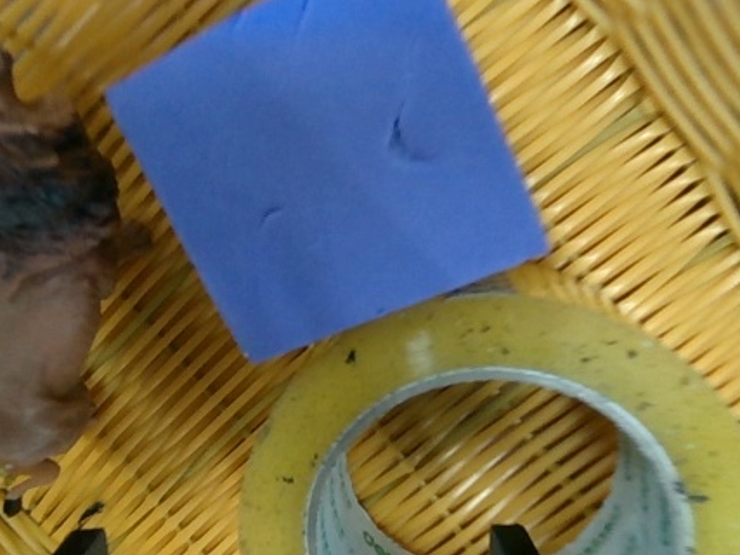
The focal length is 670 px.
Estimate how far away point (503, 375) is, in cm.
13.3
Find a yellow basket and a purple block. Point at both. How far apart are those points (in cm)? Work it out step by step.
Yellow basket: at (681, 35), depth ≈ 13.9 cm
Purple block: at (319, 144), depth ≈ 11.0 cm
Gap across the image ≈ 8.0 cm
Depth gap = 13.9 − 11.0 = 2.9 cm
Total distance = √(gap across the image² + depth gap²) = √(8.0² + 2.9²) = 8.5 cm
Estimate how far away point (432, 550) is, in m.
0.192
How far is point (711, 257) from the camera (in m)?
0.165
